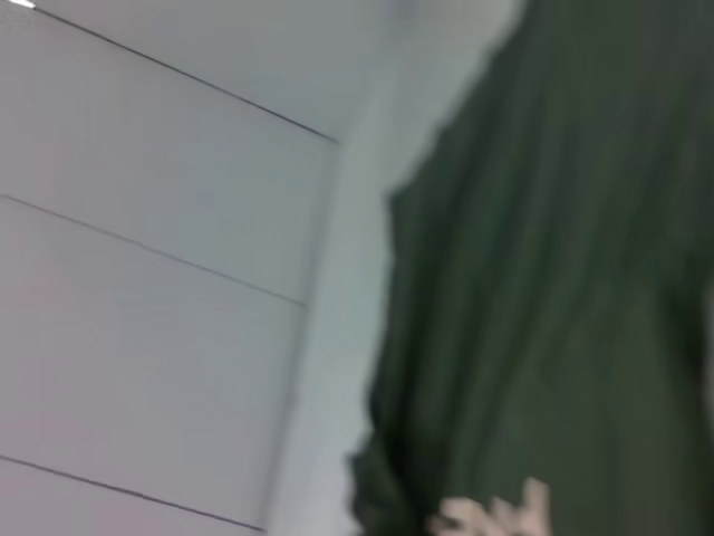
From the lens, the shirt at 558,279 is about 44.0 centimetres away.
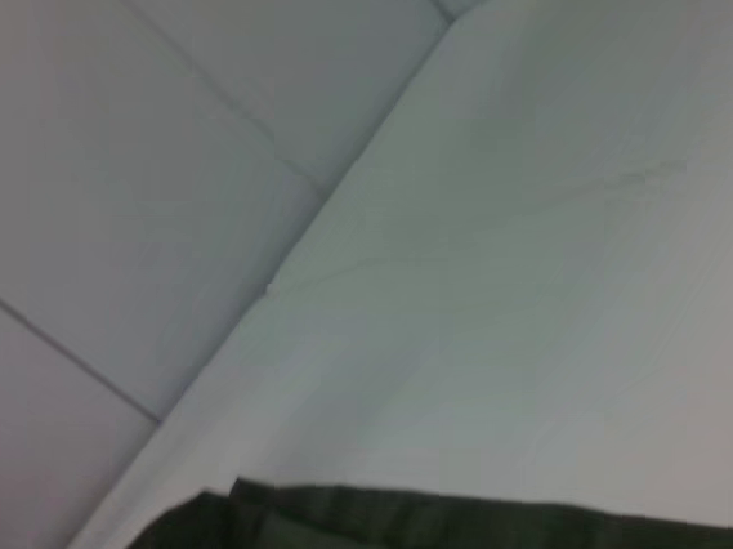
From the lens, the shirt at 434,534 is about 40.7 centimetres away.
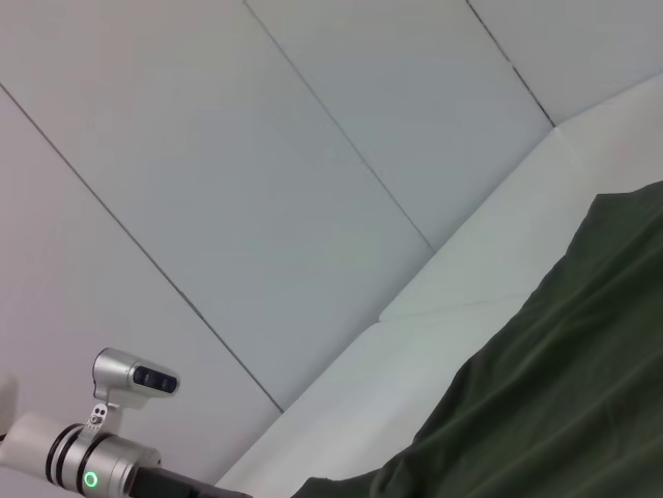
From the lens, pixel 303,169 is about 106.3 centimetres away.
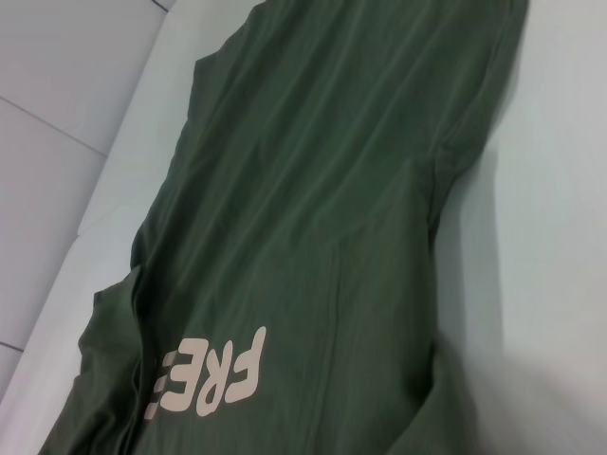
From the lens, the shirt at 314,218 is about 38.6 centimetres away.
